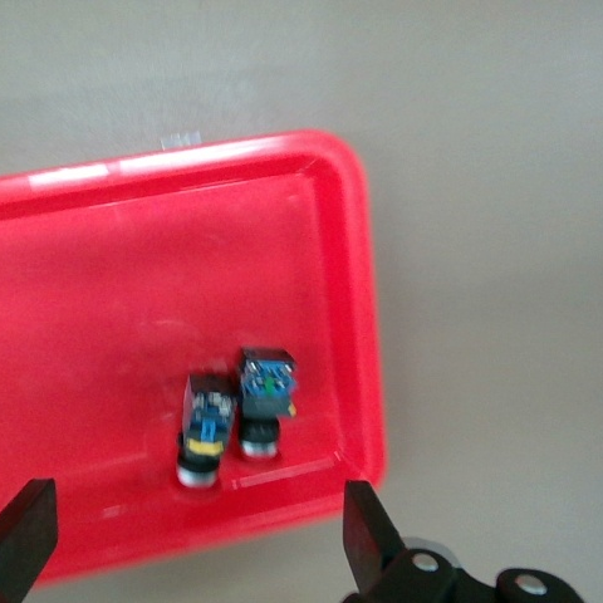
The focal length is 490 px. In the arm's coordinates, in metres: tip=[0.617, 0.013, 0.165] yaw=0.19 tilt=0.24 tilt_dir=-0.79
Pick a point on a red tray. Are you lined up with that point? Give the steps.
Red tray: pixel (20, 320)
Going straight down, the gripper lands at: (182, 329)
Gap right in the image ~ -0.102 m
Gap up in the image ~ 0.013 m
Image right, in the arm's axes = (cos(yaw), sin(yaw)) = (cos(0.19), sin(0.19)) = (0.982, 0.189)
Image up, in the arm's axes = (-sin(yaw), cos(yaw)) = (-0.189, 0.982)
Move = gap right * image right + gap up * image up = -0.102 * (0.982, 0.189) + 0.013 * (-0.189, 0.982) = (-0.103, -0.007) m
Goal = tip + move = (0.617, 0.013) + (-0.103, -0.007) = (0.514, 0.006) m
Length of the move = sqrt((-0.103)**2 + (-0.007)**2) = 0.103 m
Lined up (within 0.02 m)? 0.103 >= 0.02, so no
